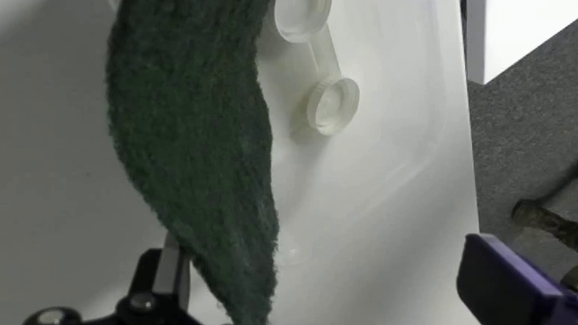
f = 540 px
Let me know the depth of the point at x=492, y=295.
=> That's 0.147 m.
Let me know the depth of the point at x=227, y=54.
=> That's 0.168 m.
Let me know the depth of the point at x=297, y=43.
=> That's 0.253 m.
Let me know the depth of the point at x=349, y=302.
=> That's 0.385 m.
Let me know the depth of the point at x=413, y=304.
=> That's 0.441 m.
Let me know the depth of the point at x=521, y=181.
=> That's 2.296 m.
